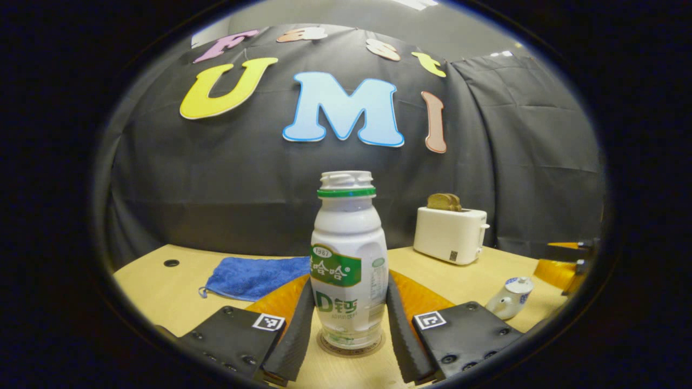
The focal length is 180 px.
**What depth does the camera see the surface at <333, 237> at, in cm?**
9.1 centimetres

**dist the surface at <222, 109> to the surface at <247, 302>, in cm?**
55.9 centimetres

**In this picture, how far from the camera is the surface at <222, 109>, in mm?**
344 millimetres

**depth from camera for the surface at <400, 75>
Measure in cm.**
51.2 centimetres

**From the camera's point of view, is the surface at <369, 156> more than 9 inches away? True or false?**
true

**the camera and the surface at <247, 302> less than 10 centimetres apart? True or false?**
false

